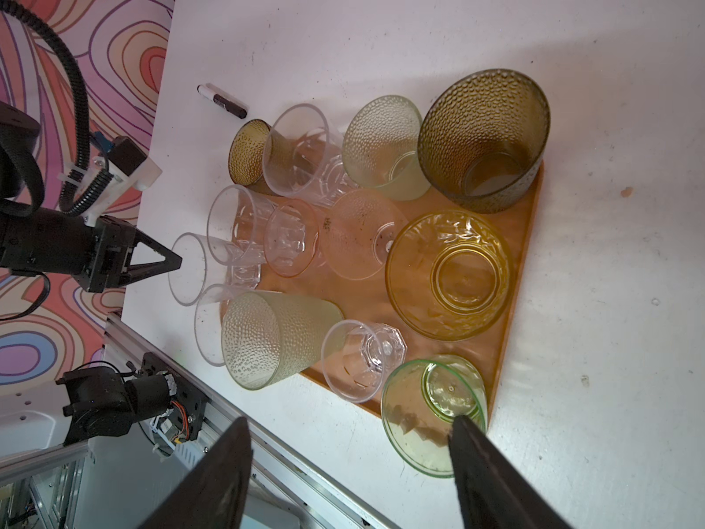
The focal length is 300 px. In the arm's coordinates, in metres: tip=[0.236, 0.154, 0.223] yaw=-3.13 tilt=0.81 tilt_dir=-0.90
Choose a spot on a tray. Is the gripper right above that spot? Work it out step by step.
Tray: pixel (361, 300)
Going straight down, the gripper lands at: (450, 361)
Error right in the image ≈ -0.106 m
Error up in the image ≈ 0.046 m
Image right, in the arm's axes = (cos(yaw), sin(yaw)) = (cos(-3.13), sin(-3.13)) = (-1.000, -0.012)
Image up, in the arm's axes = (-sin(yaw), cos(yaw)) = (0.012, -1.000)
Move = error right · image right + error up · image up = -0.106 · (-1.000, -0.012) + 0.046 · (0.012, -1.000) = (0.107, -0.045) m
New position = tip + move = (0.236, 0.154) + (0.107, -0.045) = (0.343, 0.109) m
Length of the move = √(0.107² + (-0.045)²) = 0.116 m
Lined up (within 0.02 m)? 0.116 ≥ 0.02, so no
